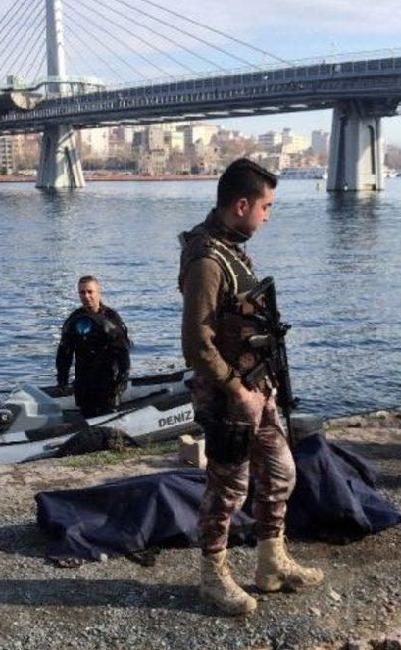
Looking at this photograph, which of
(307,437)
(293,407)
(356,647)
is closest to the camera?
(356,647)

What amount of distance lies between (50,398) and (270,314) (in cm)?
625

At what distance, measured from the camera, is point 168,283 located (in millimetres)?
32093

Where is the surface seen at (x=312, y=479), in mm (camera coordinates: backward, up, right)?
(-5764, -983, 708)

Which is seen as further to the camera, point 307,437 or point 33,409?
point 33,409

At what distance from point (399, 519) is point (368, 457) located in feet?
5.69

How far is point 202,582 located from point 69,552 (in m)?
0.95

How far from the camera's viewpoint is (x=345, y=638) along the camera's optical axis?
4.37 metres

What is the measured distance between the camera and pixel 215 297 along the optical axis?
4.35m

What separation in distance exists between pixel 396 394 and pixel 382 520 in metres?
10.5

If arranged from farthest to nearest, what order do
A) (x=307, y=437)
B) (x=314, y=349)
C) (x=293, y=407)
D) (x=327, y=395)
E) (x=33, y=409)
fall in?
(x=314, y=349) > (x=327, y=395) > (x=33, y=409) > (x=307, y=437) > (x=293, y=407)

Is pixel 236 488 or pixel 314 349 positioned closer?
pixel 236 488

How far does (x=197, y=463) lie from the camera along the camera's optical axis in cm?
704

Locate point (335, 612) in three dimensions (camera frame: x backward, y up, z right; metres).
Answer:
(-4.65, -1.48, 0.70)

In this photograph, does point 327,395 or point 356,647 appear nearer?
point 356,647

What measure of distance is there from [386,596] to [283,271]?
3256 cm

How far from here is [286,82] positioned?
81.0 meters

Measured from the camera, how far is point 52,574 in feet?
16.5

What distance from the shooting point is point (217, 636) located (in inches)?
171

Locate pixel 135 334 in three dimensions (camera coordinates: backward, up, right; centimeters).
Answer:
(-2210, -24, -158)

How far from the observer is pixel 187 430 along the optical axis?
10199 millimetres

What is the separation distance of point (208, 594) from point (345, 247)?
42.7 m

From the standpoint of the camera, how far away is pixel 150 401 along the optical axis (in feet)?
35.3
